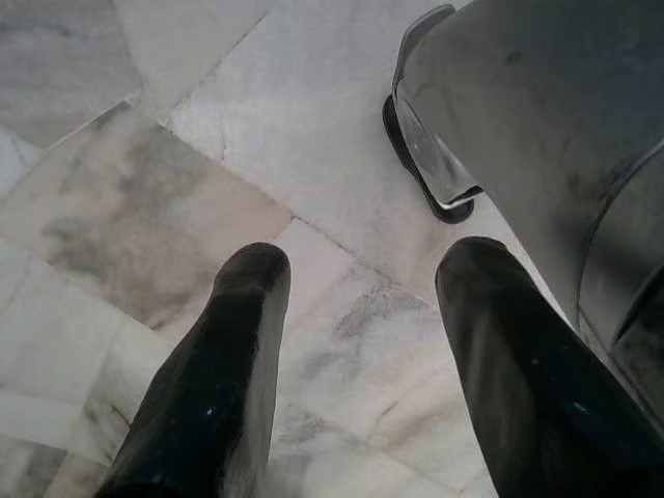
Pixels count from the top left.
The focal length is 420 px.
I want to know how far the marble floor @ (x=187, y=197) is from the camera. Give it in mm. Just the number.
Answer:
587
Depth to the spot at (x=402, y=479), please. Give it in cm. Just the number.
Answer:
70.5
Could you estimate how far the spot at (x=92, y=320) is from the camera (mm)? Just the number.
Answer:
661
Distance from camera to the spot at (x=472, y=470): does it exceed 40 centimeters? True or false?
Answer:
True.
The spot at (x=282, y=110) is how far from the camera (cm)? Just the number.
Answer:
54.3
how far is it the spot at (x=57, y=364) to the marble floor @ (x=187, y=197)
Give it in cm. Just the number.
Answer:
38.6
